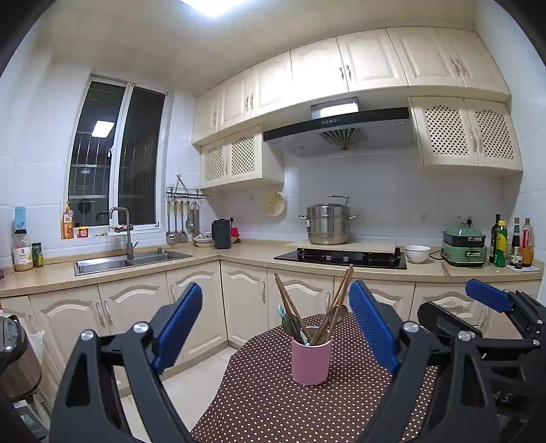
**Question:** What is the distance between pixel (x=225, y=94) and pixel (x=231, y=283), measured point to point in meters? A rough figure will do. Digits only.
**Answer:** 1.5

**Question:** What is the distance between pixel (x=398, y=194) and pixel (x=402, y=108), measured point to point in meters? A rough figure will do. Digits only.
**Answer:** 0.6

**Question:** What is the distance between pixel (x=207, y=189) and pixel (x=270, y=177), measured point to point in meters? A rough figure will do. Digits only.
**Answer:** 0.7

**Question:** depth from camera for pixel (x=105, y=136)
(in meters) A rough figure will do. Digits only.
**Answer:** 1.1

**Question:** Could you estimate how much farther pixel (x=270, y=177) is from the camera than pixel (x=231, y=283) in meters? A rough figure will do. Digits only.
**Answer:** 0.2

